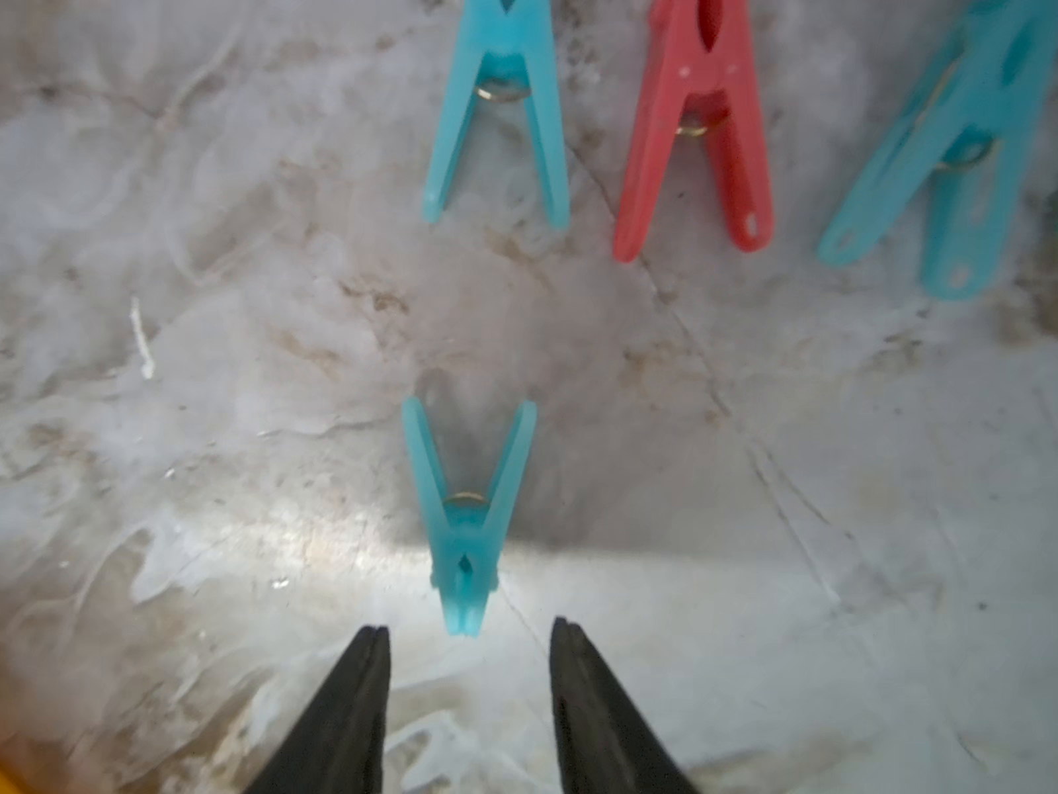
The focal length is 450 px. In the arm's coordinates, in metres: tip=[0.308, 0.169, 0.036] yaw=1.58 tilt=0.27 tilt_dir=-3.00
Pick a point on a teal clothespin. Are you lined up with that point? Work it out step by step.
Teal clothespin: pixel (465, 508)
Going straight down, the gripper lands at: (477, 609)
Error right in the image ≈ -0.003 m
Error up in the image ≈ 0.022 m
Image right, in the arm's axes = (cos(yaw), sin(yaw)) = (cos(1.58), sin(1.58)) = (-0.009, 1.000)
Image up, in the arm's axes = (-sin(yaw), cos(yaw)) = (-1.000, -0.009)
Move = error right · image right + error up · image up = -0.003 · (-0.009, 1.000) + 0.022 · (-1.000, -0.009) = (-0.022, -0.003) m
Target = tip + move = (0.308, 0.169) + (-0.022, -0.003) = (0.286, 0.166) m
Distance to move = √((-0.022)² + (-0.003)²) = 0.022 m
Lined up (within 0.02 m)? 0.022 ≥ 0.02, so no
